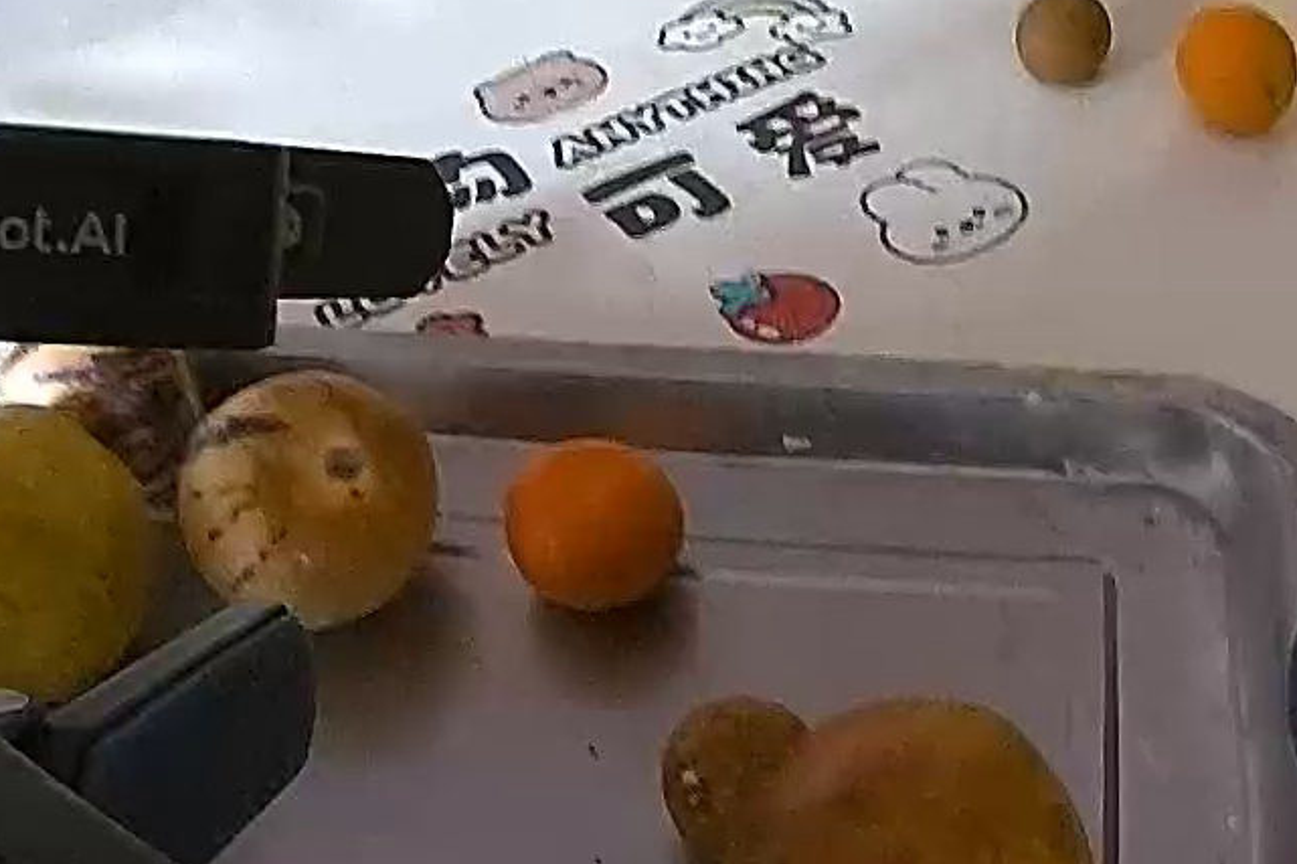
> If this photo were rotated 180 degrees, which side of the small kiwi @ 1063,33 would the small orange citrus @ 593,523 be on: left or right?
[1] right
[2] left
1
> For a person standing opposite the camera and facing it, which side of the small orange citrus @ 593,523 is the striped cream melon-like fruit @ 310,498 on from their point of view, left or right?
[1] left
[2] right
2
> True or false: from the camera, it is false that the small kiwi @ 1063,33 is right of the yellow-green pear-shaped fruit @ 1,559?
[1] false
[2] true
1
> Does a push to the left in the image carry the yellow-green pear-shaped fruit @ 1,559 toward or away from the striped cream melon-like fruit @ 310,498?
[1] away from
[2] toward
1
> If the camera may only move in a straight line, which of the striped cream melon-like fruit @ 310,498 or the small kiwi @ 1063,33 is the longer trip to bump?
[1] the small kiwi
[2] the striped cream melon-like fruit
1
